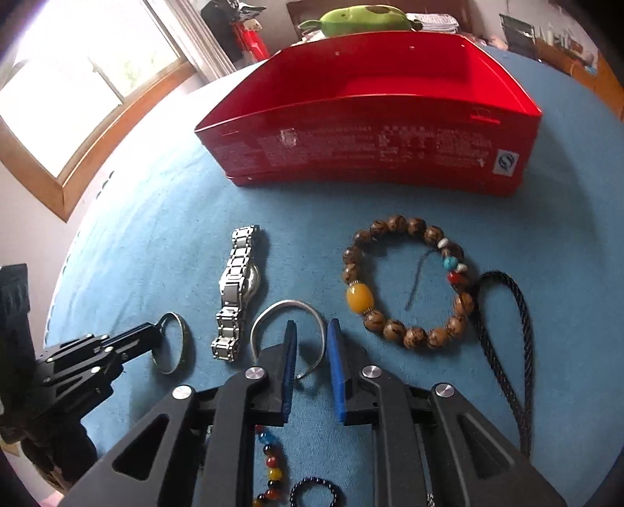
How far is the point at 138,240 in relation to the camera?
0.765 ft

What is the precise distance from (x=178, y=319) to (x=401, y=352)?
15.3 cm

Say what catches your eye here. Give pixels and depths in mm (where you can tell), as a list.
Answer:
- silver open cuff bracelet (288, 307)
- wooden bead bracelet (405, 281)
- open red tin box (371, 155): 138 mm
- steel watch (238, 288): 146 mm

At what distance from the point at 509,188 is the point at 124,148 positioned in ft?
5.48

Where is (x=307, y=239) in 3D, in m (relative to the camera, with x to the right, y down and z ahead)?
(-0.002, -0.017, 0.155)

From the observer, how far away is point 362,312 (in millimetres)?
118

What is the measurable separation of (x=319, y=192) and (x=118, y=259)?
0.27m

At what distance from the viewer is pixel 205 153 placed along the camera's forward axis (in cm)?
26.7

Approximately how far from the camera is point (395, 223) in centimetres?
13.1

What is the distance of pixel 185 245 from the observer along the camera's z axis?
7.66 inches

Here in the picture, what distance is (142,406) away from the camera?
0.459 ft

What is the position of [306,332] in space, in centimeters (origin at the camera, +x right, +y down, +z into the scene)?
(-0.3, 3.7, 12.9)

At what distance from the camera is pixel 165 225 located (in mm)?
222

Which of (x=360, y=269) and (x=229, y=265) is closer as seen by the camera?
(x=360, y=269)

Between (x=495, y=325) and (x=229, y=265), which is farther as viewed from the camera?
(x=229, y=265)

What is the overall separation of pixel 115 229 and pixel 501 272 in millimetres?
458

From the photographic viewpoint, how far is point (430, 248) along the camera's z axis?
12.7 centimetres

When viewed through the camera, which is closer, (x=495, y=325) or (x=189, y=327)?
(x=495, y=325)
